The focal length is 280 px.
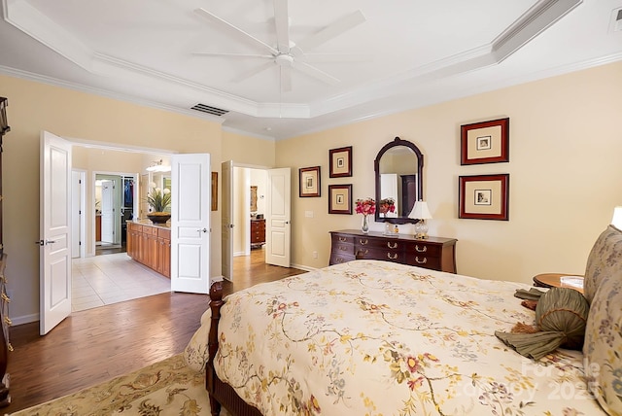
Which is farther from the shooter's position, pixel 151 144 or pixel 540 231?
pixel 151 144

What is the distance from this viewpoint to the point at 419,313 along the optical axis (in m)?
1.32

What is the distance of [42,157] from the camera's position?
274cm

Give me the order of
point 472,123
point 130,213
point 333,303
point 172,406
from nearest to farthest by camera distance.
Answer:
1. point 333,303
2. point 172,406
3. point 472,123
4. point 130,213

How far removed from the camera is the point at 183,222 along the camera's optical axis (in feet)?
13.6

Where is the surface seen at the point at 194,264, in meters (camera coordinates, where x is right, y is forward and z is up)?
(-1.70, 4.12, -0.83)

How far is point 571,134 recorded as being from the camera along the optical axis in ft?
9.11

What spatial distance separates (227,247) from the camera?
475 cm

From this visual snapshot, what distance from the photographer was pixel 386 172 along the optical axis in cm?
420

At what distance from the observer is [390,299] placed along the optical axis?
59.4 inches

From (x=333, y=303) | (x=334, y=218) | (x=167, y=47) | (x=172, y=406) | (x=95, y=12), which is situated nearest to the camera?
(x=333, y=303)

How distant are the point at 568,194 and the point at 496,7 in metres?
1.91

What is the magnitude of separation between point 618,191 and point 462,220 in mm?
1340

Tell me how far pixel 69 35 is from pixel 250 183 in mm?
5254

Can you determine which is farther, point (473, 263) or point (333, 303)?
point (473, 263)

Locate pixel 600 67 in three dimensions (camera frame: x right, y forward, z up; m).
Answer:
(2.72, 2.65, 1.32)

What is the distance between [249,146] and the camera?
5469 millimetres

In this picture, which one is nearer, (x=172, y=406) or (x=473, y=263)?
(x=172, y=406)

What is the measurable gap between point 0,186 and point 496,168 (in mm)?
4839

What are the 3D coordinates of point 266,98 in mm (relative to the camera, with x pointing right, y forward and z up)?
(-651, 4145, 1610)

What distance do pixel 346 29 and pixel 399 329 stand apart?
2.09 meters

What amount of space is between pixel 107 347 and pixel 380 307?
8.59ft

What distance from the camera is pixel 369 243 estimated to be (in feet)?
12.6
